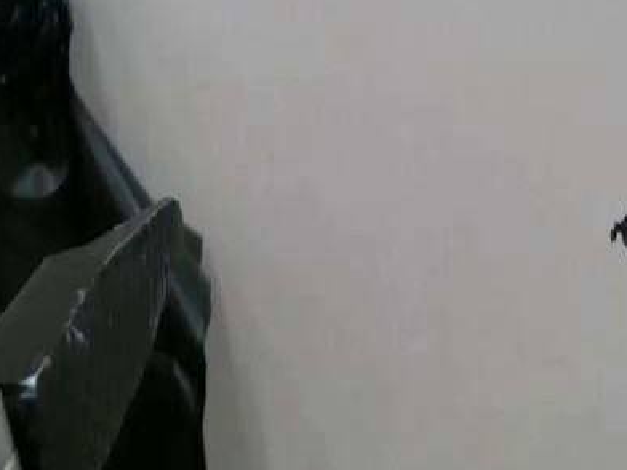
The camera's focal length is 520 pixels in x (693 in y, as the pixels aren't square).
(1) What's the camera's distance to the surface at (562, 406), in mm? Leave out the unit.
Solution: 356
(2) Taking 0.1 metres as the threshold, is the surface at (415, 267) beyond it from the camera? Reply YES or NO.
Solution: YES
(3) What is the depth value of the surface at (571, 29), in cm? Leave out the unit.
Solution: 32.2
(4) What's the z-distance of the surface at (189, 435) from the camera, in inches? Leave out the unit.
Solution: 12.0
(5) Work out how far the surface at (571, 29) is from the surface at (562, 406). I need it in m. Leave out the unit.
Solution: 0.194
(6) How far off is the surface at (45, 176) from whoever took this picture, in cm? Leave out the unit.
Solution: 35.3
